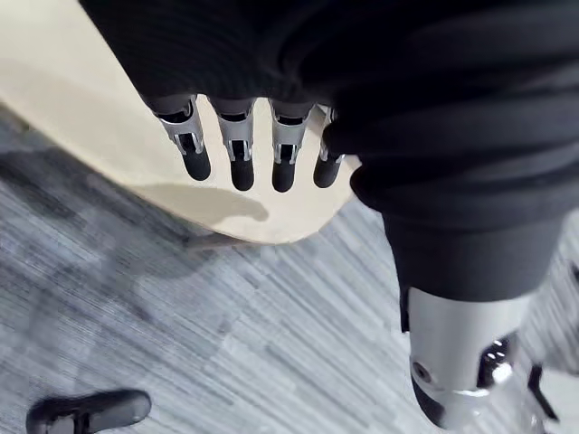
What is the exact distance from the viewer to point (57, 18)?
0.140 metres

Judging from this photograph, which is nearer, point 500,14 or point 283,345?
point 500,14

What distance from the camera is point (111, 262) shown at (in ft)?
1.651

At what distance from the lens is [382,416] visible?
2.658 feet

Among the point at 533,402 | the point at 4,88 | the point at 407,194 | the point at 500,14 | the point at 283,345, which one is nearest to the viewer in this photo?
the point at 500,14

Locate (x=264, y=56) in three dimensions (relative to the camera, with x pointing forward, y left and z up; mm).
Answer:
(60, 7, 37)

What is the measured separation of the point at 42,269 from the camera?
0.456 meters

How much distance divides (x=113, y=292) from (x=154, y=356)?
0.145m

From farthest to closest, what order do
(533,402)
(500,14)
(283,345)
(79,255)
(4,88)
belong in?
(533,402)
(283,345)
(79,255)
(4,88)
(500,14)

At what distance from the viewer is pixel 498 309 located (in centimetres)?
6.5

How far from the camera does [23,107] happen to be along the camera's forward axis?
0.134 meters

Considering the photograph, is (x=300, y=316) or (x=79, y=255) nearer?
(x=79, y=255)

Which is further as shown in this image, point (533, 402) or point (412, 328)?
point (533, 402)

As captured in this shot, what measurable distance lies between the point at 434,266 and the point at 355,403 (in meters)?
0.866

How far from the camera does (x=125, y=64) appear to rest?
0.073 meters

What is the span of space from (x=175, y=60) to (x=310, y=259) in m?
0.669

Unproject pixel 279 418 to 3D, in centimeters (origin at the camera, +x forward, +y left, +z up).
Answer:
(65.2, 4.1, -46.1)

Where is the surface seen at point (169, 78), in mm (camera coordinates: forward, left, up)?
(76, 35, 40)

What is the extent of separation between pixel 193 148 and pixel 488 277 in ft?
0.408

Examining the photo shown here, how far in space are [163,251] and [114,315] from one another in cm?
13.7

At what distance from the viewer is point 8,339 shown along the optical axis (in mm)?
428

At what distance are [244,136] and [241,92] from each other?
0.046 metres

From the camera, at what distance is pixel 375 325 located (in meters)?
0.813
